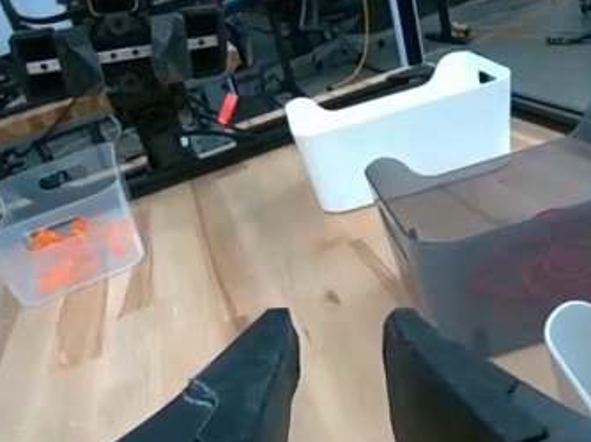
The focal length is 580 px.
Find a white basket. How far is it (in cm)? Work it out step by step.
Pixel: (434, 126)
Edge pixels: (303, 160), (508, 100)
Size in pixels = sqrt((508 - 303)^2 + (160 - 100)^2) = 214 px
True size ≈ 17.9 cm
Depth = focal length * true size / size in pixels = 580 * 17.9 / 214 = 48.5 cm
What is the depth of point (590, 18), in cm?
377.7
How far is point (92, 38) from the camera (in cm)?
51.3
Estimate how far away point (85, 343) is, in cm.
44.6
